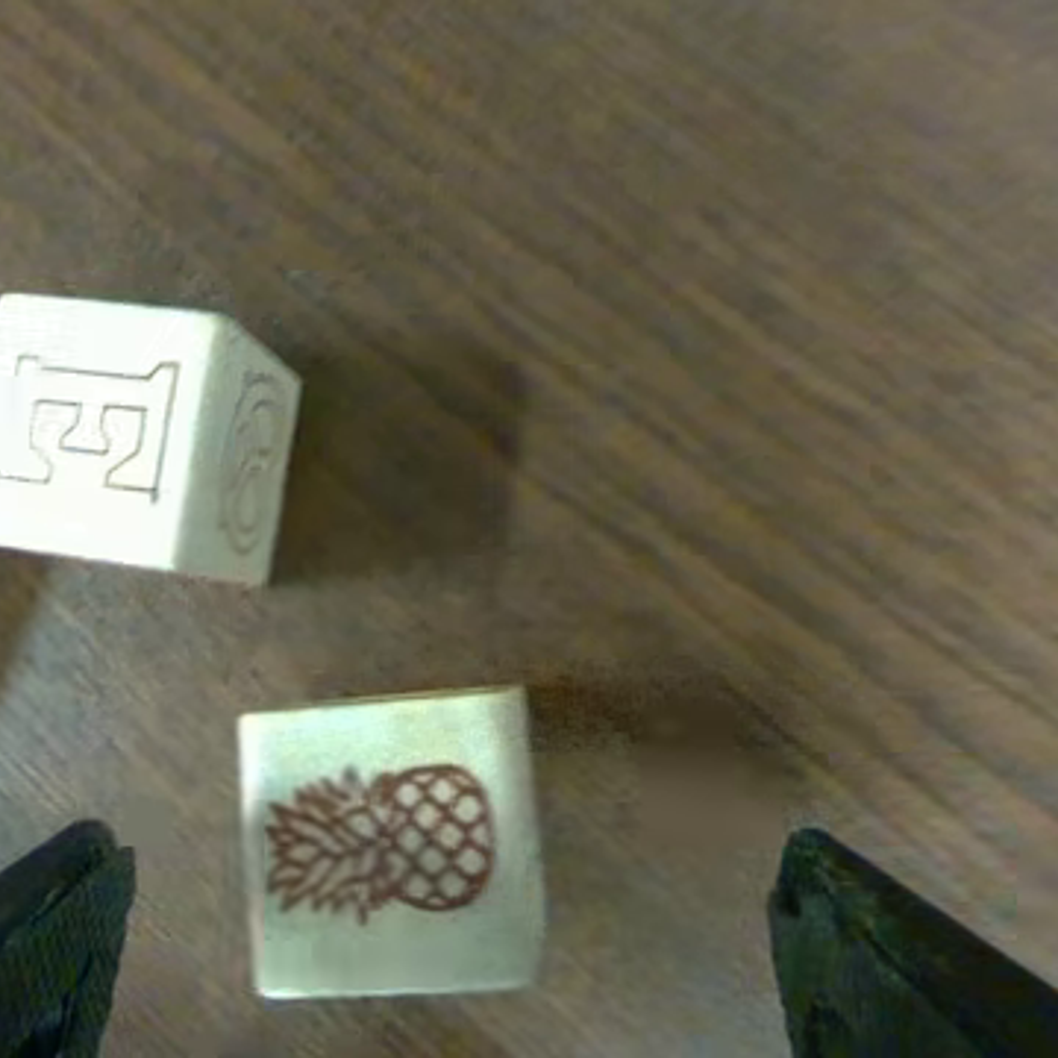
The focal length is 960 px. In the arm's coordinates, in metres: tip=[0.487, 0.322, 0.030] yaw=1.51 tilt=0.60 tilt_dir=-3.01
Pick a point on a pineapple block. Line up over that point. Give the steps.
Pineapple block: pixel (389, 841)
Where the gripper would land: (446, 870)
Offset right in the image ≈ -0.006 m
Offset up in the image ≈ 0.003 m
Image right, in the arm's axes = (cos(yaw), sin(yaw)) = (cos(1.51), sin(1.51)) = (0.061, 0.998)
Image up, in the arm's axes = (-sin(yaw), cos(yaw)) = (-0.998, 0.061)
Move = offset right * image right + offset up * image up = -0.006 * (0.061, 0.998) + 0.003 * (-0.998, 0.061) = (-0.003, -0.006) m
Target = tip + move = (0.487, 0.322) + (-0.003, -0.006) = (0.484, 0.316) m
Distance to move = sqrt((-0.003)^2 + (-0.006)^2) = 0.007 m
Lined up before moving (within 0.02 m)? 0.007 < 0.02, so yes
